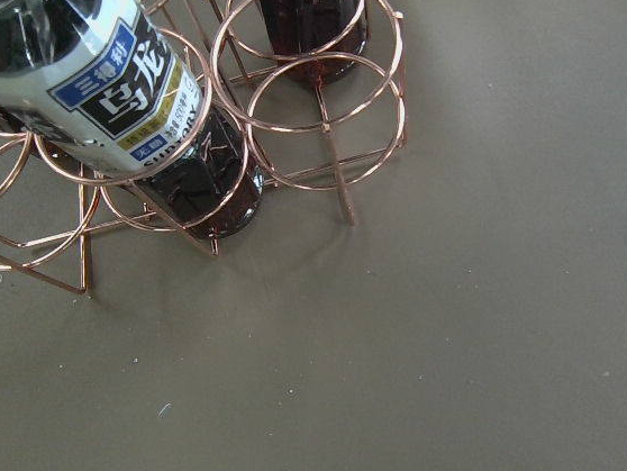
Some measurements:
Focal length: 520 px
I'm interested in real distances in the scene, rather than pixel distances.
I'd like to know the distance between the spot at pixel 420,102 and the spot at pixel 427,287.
5.0 inches
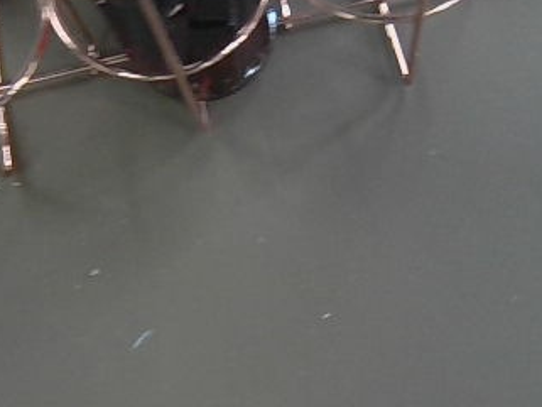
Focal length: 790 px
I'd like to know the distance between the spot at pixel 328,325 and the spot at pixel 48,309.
4.6 inches
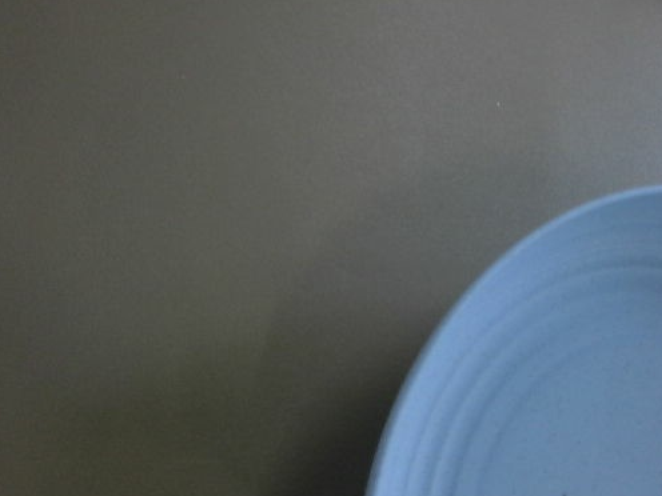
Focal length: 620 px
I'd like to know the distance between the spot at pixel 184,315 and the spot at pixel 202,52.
3.8 inches
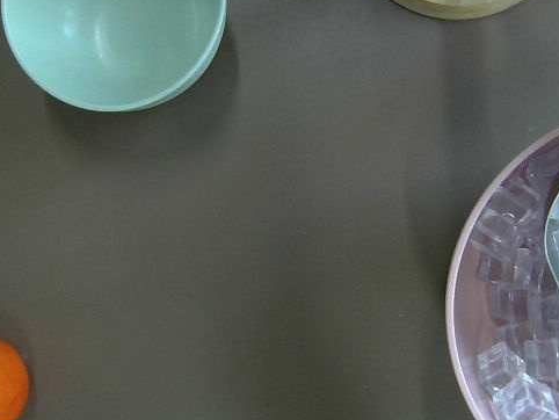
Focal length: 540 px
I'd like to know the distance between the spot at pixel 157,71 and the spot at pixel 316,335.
8.2 inches
